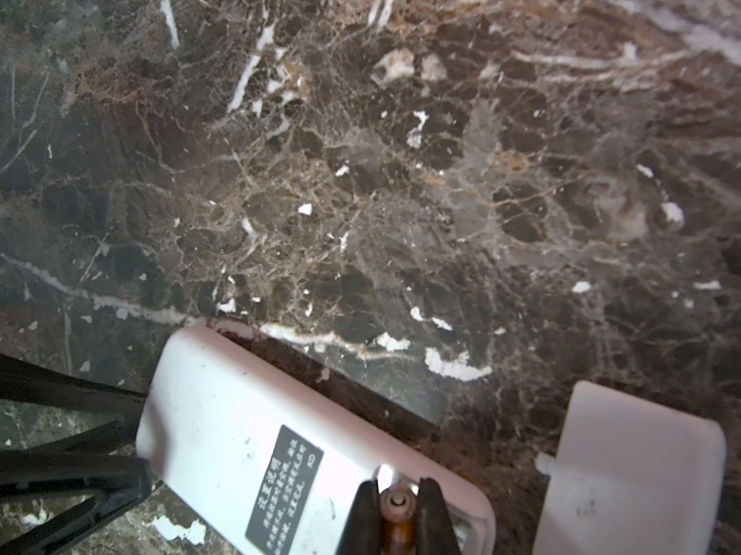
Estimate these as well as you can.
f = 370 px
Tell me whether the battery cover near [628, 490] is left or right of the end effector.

The lateral correction needed for the battery cover near [628, 490] is to the right.

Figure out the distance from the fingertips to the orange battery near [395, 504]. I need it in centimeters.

Distance from the claw tips to the orange battery near [395, 504] is estimated at 1.1 centimeters.

